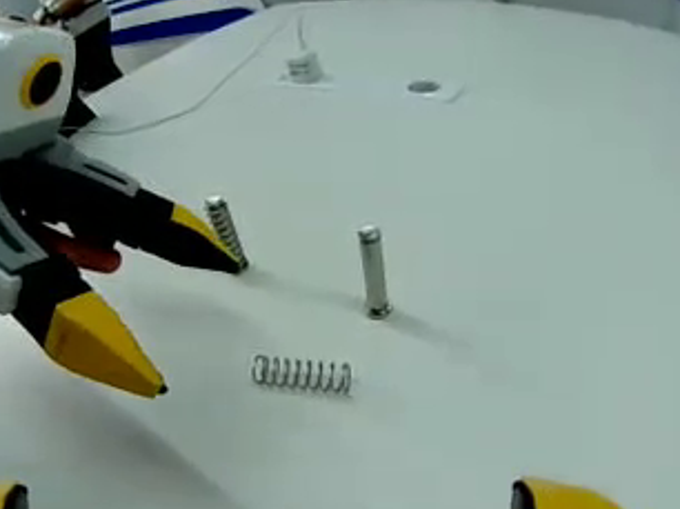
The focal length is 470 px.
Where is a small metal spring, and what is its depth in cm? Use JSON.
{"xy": [323, 376], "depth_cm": 24.4}
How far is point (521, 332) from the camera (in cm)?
23.3
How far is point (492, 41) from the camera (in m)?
0.618
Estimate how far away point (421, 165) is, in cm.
38.1
